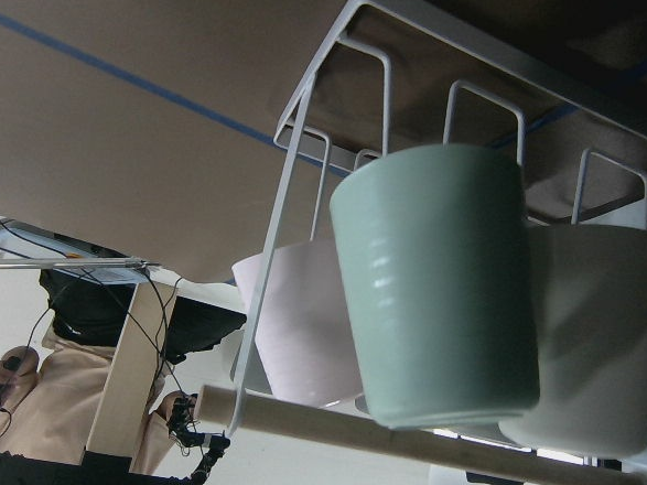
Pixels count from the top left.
Input: Is the point at [260, 349] or the point at [112, 457] the nearer one?
Output: The point at [260, 349] sits closer.
Input: Which of the two, the point at [174, 224] or the point at [441, 120], is further from the camera?
Output: That's the point at [174, 224].
Input: Can you tell me whether the point at [596, 288] or the point at [126, 448] is closer to the camera?
Output: The point at [596, 288], it seems.
Input: Guess how far the point at [220, 405] is from the lens.
Output: That's 204 millimeters.
